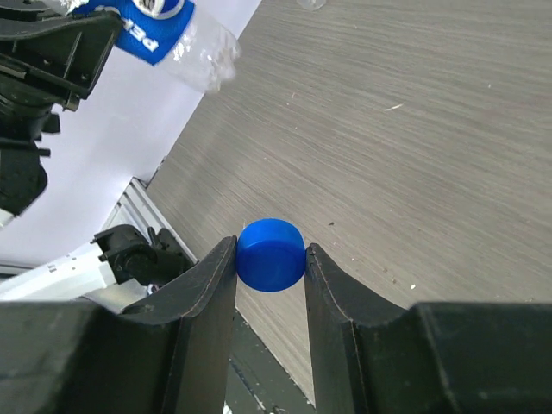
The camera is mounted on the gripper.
**Compared with point x=272, y=282, is point x=239, y=371 closer to the camera?**
No.

**Judge whether point x=229, y=241 lies more than 0.07 meters away from the camera.**
Yes.

**Which is closest to the camera between point x=231, y=385 and point x=430, y=260?**
point x=430, y=260

